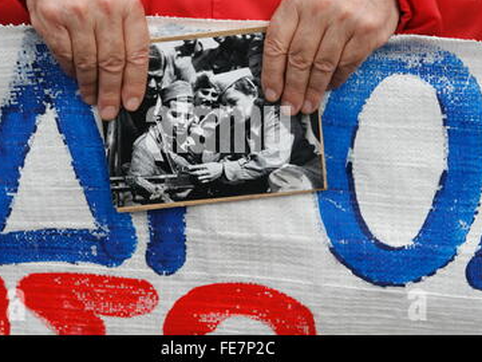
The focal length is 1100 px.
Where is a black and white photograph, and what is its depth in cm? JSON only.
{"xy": [210, 130], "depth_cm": 92.4}
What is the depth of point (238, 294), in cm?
97.9
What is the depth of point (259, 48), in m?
0.905
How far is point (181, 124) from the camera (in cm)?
92.1
